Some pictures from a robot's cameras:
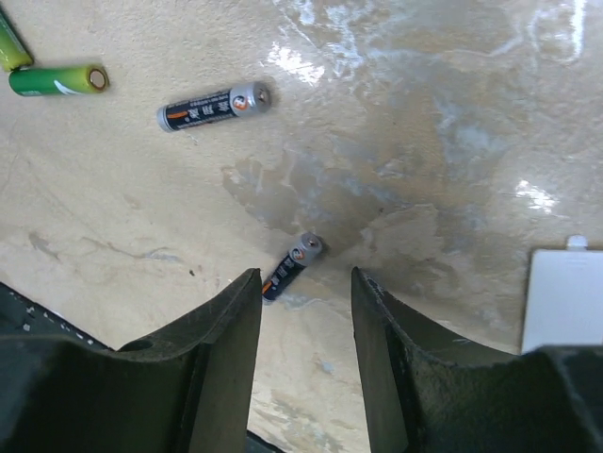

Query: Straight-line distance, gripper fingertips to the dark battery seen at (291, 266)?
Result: About 0.4 in
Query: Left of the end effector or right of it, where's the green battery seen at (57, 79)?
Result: Left
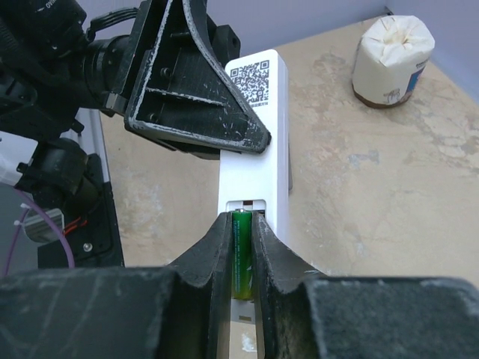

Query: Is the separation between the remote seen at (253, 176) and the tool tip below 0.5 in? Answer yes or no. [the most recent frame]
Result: No
